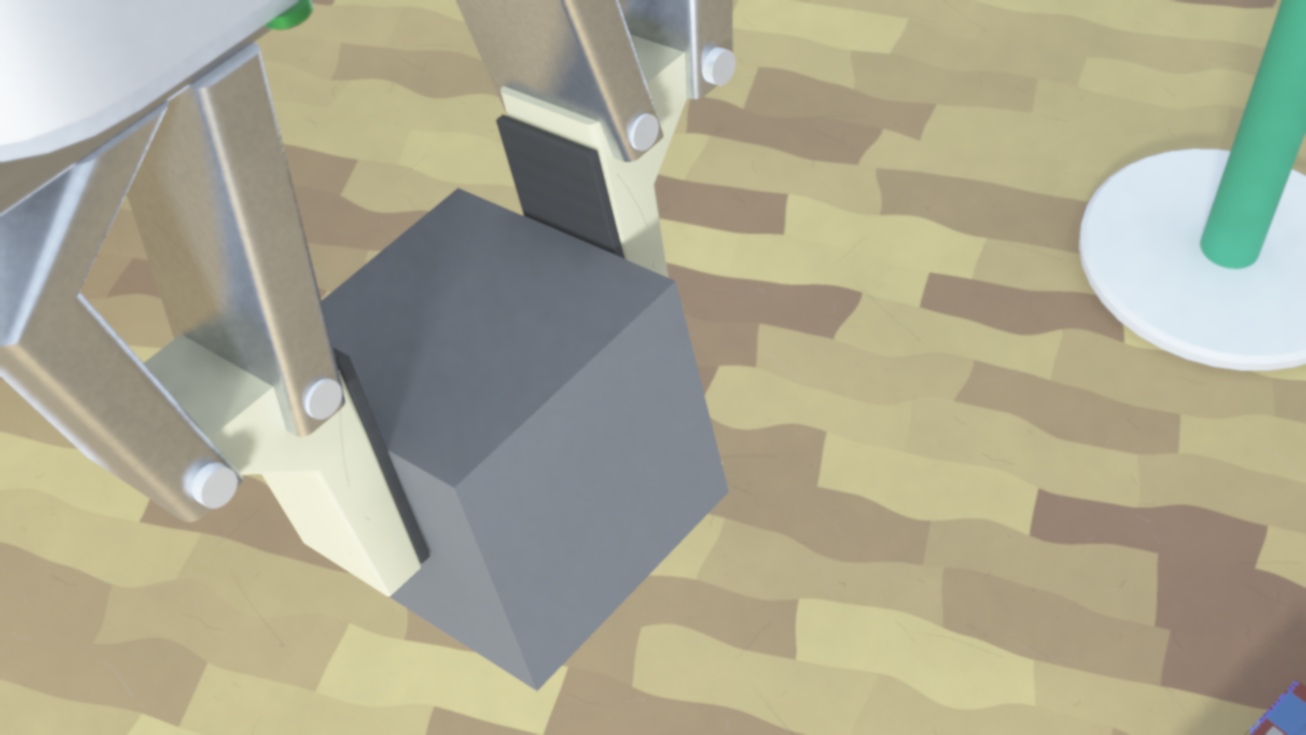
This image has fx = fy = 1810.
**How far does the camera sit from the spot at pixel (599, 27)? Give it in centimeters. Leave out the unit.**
20.7

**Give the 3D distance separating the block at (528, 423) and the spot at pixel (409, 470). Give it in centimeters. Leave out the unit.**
1.5

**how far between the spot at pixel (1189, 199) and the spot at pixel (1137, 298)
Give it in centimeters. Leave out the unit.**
6.1

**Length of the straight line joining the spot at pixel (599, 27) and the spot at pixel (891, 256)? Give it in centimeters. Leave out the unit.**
51.8

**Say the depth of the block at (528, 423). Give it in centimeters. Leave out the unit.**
20.9

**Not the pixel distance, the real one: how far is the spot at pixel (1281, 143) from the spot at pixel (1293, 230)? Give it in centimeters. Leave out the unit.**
7.5

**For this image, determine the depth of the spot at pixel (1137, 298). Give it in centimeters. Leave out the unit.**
69.0

